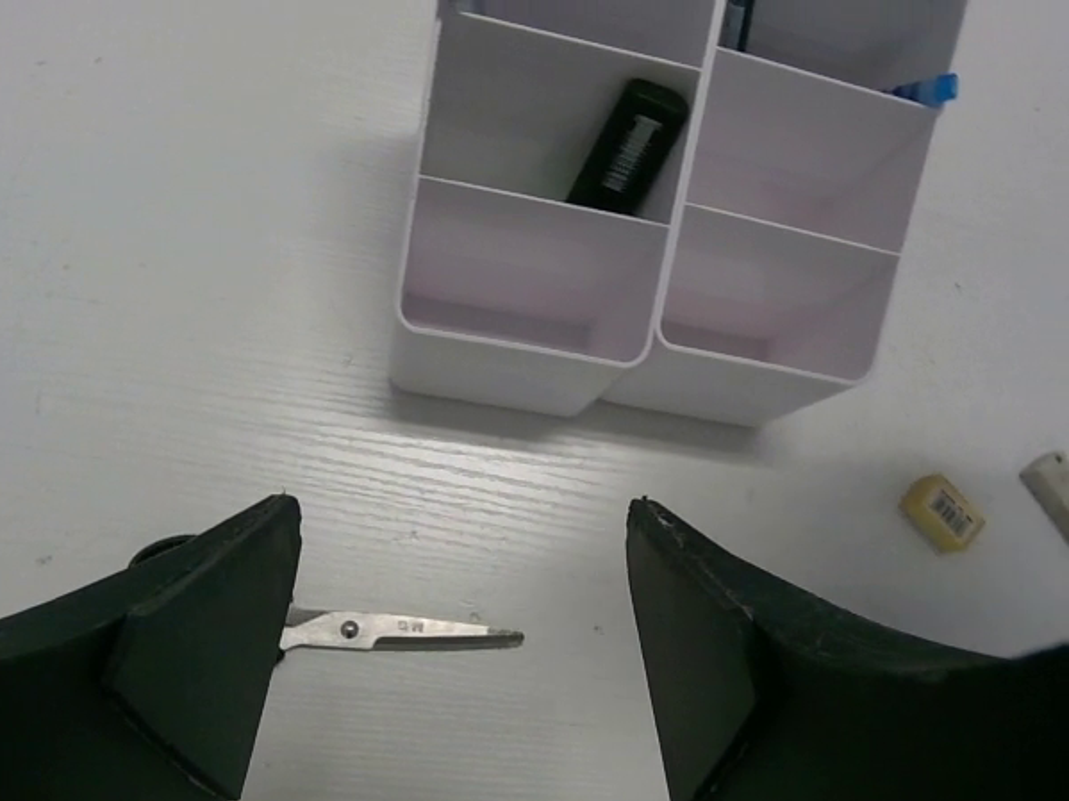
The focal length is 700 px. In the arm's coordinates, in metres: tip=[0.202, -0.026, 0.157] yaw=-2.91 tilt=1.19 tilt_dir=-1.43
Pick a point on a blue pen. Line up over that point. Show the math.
Blue pen: pixel (928, 88)
Going straight down, the gripper lands at: (395, 579)
Error right in the picture ~ 0.179 m
Error up in the picture ~ 0.170 m
Picture right, in the arm's axes = (cos(yaw), sin(yaw)) = (cos(-2.91), sin(-2.91)) = (-0.973, -0.230)
Picture up, in the arm's axes = (-sin(yaw), cos(yaw)) = (0.230, -0.973)
Move = error right * picture right + error up * picture up = 0.179 * (-0.973, -0.230) + 0.170 * (0.230, -0.973) = (-0.135, -0.207) m
Goal = tip + move = (0.202, -0.026) + (-0.135, -0.207) = (0.067, -0.233) m
Distance to move = sqrt((-0.135)**2 + (-0.207)**2) = 0.247 m
Lined up already (within 0.02 m)? 0.247 >= 0.02, so no
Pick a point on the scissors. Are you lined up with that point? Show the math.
Scissors: pixel (400, 632)
Going straight down, the gripper lands at: (395, 579)
Error right in the picture ~ 0.003 m
Error up in the picture ~ -0.021 m
Picture right, in the arm's axes = (cos(yaw), sin(yaw)) = (cos(-2.91), sin(-2.91)) = (-0.973, -0.230)
Picture up, in the arm's axes = (-sin(yaw), cos(yaw)) = (0.230, -0.973)
Move = error right * picture right + error up * picture up = 0.003 * (-0.973, -0.230) + (-0.021) * (0.230, -0.973) = (-0.008, 0.020) m
Goal = tip + move = (0.202, -0.026) + (-0.008, 0.020) = (0.194, -0.006) m
Distance to move = sqrt((-0.008)**2 + 0.020**2) = 0.022 m
Lined up (within 0.02 m)? 0.022 >= 0.02, so no
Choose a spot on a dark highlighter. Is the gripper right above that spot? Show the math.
Dark highlighter: pixel (632, 143)
Going straight down, the gripper lands at: (395, 579)
Error right in the picture ~ 0.072 m
Error up in the picture ~ 0.150 m
Picture right, in the arm's axes = (cos(yaw), sin(yaw)) = (cos(-2.91), sin(-2.91)) = (-0.973, -0.230)
Picture up, in the arm's axes = (-sin(yaw), cos(yaw)) = (0.230, -0.973)
Move = error right * picture right + error up * picture up = 0.072 * (-0.973, -0.230) + 0.150 * (0.230, -0.973) = (-0.036, -0.163) m
Goal = tip + move = (0.202, -0.026) + (-0.036, -0.163) = (0.166, -0.189) m
Distance to move = sqrt((-0.036)**2 + (-0.163)**2) = 0.167 m
Lined up (within 0.02 m)? 0.167 >= 0.02, so no
